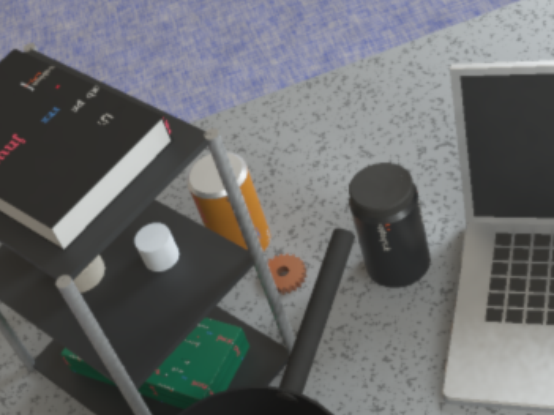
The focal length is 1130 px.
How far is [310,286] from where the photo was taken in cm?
123.4

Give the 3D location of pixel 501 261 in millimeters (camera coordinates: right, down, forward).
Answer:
(227, 55, 1188)

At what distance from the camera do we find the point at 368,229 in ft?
3.73

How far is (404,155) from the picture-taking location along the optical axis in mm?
1327

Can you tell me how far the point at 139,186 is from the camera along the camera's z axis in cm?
91.1

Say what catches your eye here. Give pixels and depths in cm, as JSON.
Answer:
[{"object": "cap", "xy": [157, 246], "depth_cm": 104.6}, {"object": "jar", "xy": [389, 224], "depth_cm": 112.4}, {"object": "book", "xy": [43, 145], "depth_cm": 92.5}]

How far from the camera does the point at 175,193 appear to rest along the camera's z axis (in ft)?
4.49

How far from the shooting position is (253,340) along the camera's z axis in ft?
3.92

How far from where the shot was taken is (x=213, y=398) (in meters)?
1.03

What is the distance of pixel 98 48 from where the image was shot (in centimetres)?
264.6

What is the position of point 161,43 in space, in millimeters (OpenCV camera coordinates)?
(-265, -377, 2603)
